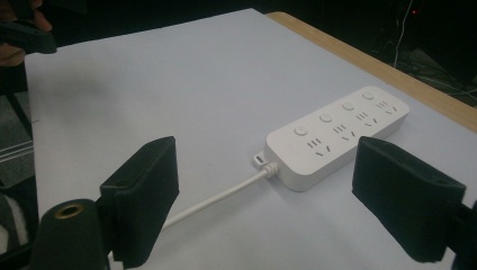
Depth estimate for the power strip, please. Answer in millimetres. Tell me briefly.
I'd estimate 266mm.
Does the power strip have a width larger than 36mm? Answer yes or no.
Yes.
